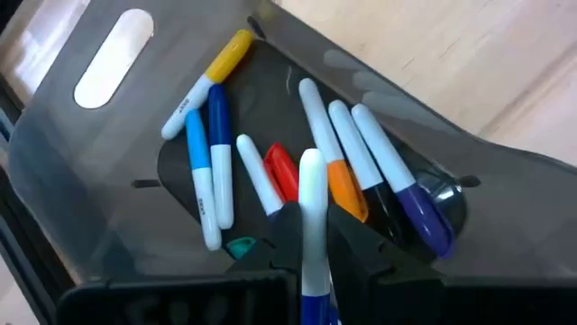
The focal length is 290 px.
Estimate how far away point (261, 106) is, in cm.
18.8
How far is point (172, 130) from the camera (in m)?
0.198
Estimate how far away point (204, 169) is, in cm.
18.4
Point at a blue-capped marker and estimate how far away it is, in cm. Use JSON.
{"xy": [219, 127], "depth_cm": 18.6}
